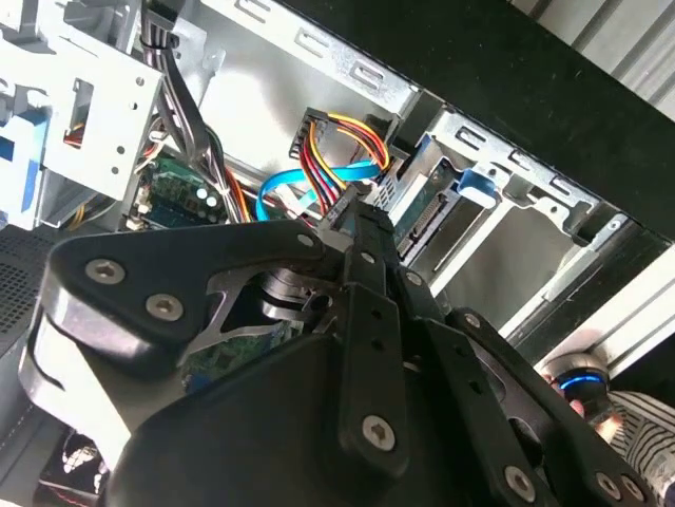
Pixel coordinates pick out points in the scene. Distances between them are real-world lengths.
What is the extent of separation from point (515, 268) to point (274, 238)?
198mm

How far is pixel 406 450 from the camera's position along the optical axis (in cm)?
6.3

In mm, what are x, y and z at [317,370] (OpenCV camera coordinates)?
(-3, 22, 79)

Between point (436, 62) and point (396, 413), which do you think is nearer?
point (396, 413)

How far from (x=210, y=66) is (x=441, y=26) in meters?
0.162

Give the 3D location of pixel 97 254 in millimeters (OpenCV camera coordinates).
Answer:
(-43, 0, 75)

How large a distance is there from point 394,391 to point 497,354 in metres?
0.047

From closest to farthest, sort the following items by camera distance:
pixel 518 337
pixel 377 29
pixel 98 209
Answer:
pixel 377 29 → pixel 518 337 → pixel 98 209

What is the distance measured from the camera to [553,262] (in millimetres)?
210

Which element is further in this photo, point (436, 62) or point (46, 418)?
point (46, 418)

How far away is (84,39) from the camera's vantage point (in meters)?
0.149

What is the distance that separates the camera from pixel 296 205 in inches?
11.40

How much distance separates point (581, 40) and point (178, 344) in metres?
0.344

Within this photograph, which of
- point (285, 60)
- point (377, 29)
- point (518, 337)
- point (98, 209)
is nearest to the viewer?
point (377, 29)

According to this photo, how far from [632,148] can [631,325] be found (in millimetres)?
362

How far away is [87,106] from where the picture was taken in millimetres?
167

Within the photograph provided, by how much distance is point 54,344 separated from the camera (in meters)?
0.069

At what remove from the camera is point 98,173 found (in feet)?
0.574

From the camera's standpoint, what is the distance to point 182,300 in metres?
0.076

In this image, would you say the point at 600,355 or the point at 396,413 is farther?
the point at 600,355

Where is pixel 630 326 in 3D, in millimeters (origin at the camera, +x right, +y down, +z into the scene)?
(311, 79, 436)

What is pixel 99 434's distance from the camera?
0.066m

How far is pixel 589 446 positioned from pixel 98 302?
0.326 feet
